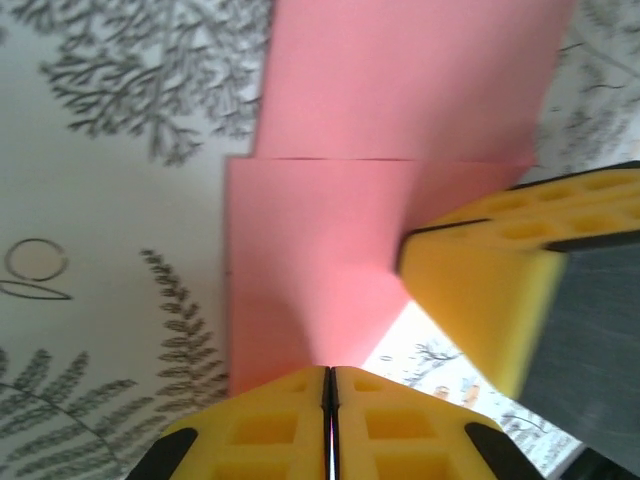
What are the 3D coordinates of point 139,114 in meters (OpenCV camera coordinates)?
(-0.029, -0.020, 0.061)

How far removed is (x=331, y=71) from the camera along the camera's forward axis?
7.7 cm

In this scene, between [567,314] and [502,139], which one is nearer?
[567,314]

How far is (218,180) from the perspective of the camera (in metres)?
0.072

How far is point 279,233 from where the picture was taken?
83mm

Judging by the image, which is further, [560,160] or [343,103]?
[560,160]

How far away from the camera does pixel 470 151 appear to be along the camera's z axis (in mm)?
110

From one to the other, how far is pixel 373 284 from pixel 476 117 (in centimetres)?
5.4

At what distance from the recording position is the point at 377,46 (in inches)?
3.21

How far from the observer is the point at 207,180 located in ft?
0.232

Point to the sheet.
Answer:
[400,91]

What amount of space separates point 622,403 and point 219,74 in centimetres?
9.9

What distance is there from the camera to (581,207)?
0.088 m

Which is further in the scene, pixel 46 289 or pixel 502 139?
pixel 502 139

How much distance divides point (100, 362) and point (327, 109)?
0.065m

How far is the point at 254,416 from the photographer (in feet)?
0.228

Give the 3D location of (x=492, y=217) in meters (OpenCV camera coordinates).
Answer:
(0.043, -0.006, 0.098)

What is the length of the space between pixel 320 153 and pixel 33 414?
0.071m
